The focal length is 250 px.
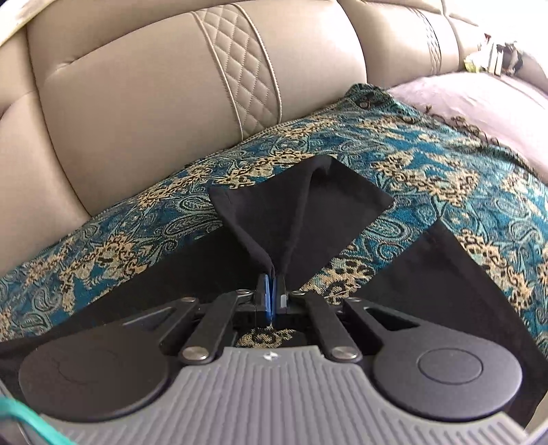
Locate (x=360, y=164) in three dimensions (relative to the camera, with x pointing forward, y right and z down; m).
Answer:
(0.283, 0.103, -0.059)

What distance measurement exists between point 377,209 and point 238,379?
8.44 inches

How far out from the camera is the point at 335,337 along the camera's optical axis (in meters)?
0.06

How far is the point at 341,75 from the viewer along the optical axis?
462 mm

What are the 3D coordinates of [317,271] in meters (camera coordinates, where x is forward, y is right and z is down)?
(0.191, 0.034, 0.043)

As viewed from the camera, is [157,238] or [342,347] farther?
[157,238]

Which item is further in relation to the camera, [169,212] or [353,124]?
[353,124]

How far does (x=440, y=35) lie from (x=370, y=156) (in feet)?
2.64

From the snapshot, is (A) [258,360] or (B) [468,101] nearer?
(A) [258,360]

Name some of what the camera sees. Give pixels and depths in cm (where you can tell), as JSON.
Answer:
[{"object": "throw", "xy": [428, 164], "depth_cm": 27.0}, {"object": "black pants", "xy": [301, 219]}, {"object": "backrest", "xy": [144, 113], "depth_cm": 32.1}]

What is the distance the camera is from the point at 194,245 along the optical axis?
0.22m

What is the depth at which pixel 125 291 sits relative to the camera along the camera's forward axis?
0.20 metres

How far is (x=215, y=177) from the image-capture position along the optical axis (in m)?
0.31

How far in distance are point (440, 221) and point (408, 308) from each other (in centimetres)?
10.3

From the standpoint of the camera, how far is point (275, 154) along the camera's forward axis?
0.32 metres

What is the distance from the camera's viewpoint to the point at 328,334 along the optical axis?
2.48 inches

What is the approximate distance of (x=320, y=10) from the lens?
404 millimetres

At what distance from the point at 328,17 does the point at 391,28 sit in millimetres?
232
